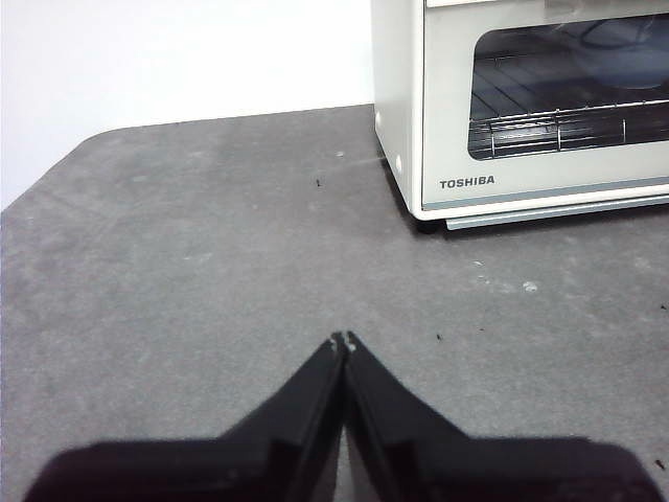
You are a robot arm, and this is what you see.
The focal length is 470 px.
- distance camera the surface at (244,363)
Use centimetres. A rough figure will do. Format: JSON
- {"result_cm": 29}
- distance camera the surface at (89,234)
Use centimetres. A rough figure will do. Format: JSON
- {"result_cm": 45}
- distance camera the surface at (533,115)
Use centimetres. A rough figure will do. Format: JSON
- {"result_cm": 34}
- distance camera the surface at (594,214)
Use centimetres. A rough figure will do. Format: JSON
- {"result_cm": 40}
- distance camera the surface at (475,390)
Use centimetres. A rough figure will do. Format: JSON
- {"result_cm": 26}
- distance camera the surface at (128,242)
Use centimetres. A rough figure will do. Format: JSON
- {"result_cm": 43}
